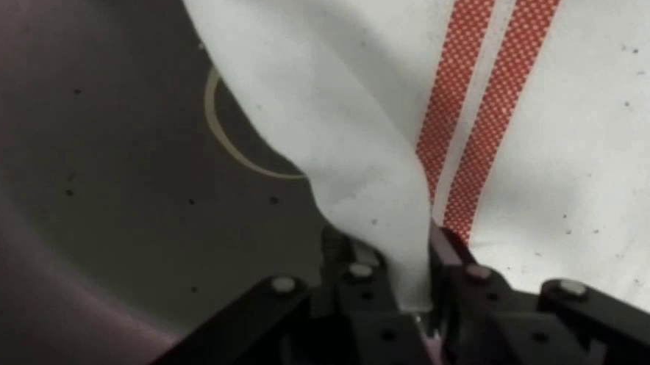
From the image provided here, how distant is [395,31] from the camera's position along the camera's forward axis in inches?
6.23

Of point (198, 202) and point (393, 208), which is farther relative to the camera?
point (198, 202)

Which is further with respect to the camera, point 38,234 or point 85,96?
point 38,234

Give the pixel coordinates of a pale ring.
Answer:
(211, 107)

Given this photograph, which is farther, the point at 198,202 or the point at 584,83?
the point at 198,202

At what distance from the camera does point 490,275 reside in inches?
5.23

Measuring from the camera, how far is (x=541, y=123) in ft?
0.573

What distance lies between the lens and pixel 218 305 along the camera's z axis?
0.765 ft

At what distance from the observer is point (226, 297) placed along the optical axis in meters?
0.231

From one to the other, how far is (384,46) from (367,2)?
0.53 inches

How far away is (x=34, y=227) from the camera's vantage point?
20.3 cm

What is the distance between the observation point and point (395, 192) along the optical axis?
14.2 cm

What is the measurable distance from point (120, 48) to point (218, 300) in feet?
0.375

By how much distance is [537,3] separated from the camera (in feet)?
0.521

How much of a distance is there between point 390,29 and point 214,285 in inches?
5.15

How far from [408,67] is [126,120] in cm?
9.8

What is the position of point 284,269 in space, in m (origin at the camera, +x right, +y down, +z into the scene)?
(-0.017, 0.037, 0.227)

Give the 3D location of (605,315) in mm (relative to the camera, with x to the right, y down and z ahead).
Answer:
(59, 28, 118)
